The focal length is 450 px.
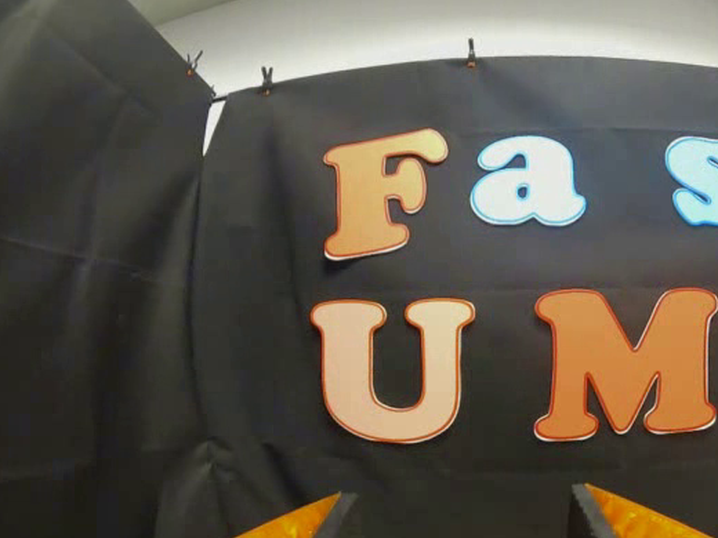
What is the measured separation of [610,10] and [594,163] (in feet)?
5.880

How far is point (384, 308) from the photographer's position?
33.49 inches

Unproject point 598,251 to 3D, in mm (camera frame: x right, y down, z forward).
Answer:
(450, -44, 748)

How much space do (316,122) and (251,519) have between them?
107.9 cm

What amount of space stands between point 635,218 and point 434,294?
44.4 cm

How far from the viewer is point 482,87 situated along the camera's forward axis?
3.219 ft

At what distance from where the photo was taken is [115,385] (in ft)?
2.221

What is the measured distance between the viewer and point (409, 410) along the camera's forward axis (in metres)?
0.770

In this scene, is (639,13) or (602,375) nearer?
(602,375)

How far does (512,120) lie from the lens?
3.012ft

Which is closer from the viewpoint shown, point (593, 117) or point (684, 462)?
point (684, 462)

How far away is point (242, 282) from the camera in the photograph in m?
0.955

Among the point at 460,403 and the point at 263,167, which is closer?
the point at 460,403

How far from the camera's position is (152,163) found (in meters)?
0.892

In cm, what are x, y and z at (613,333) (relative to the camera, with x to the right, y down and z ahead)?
(45.1, 12.7, 68.4)

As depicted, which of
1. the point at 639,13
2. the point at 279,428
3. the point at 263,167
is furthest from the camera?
the point at 639,13

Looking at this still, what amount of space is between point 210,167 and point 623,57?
1.145 m

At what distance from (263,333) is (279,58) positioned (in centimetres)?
193.9

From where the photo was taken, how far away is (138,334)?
0.769m

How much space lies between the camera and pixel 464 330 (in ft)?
2.572

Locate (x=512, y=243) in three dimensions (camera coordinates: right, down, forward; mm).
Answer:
(294, -59, 811)

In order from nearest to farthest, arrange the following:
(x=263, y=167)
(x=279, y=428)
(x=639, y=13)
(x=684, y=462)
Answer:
(x=684, y=462)
(x=279, y=428)
(x=263, y=167)
(x=639, y=13)

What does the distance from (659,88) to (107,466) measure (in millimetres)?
1491
